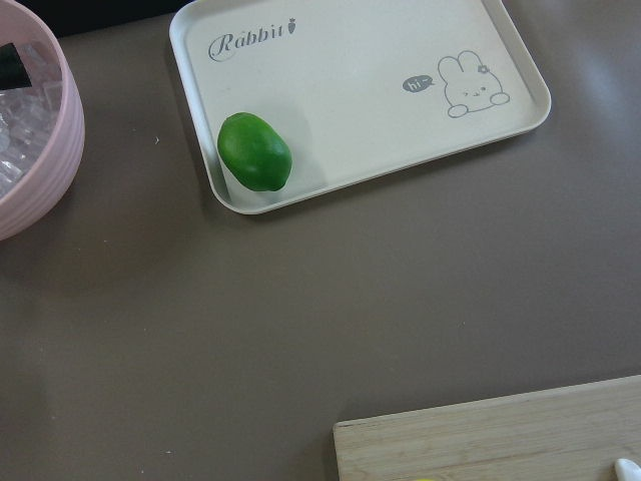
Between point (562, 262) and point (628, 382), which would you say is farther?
point (562, 262)

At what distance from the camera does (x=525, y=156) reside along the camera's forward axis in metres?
0.406

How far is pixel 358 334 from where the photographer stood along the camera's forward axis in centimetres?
36.4

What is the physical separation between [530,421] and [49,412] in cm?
35.4

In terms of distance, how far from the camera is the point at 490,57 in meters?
0.434

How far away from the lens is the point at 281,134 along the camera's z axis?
411 mm

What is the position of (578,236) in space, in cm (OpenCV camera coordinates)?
(21.4, -0.5, 38.6)

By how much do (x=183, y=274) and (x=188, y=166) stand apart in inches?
3.75

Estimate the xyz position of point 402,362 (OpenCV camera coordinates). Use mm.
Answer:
(63, 92, 358)

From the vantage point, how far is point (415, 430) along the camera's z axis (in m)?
0.330

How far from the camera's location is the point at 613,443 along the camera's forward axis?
1.077 ft

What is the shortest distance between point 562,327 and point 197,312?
28.8 cm

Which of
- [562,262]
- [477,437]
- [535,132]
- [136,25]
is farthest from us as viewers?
[136,25]

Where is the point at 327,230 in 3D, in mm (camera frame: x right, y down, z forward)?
(5, -10, 388)

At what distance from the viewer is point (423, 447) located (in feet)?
1.071

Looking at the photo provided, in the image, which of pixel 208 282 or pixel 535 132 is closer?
pixel 208 282

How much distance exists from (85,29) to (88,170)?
147 millimetres

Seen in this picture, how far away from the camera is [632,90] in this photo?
425 mm

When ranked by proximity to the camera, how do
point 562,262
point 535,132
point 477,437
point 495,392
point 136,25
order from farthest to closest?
1. point 136,25
2. point 535,132
3. point 562,262
4. point 495,392
5. point 477,437

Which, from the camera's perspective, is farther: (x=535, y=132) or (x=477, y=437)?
(x=535, y=132)

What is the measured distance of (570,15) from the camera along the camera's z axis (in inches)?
17.65

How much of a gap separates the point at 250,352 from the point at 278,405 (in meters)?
0.045

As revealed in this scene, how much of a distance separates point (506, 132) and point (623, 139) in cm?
10.7
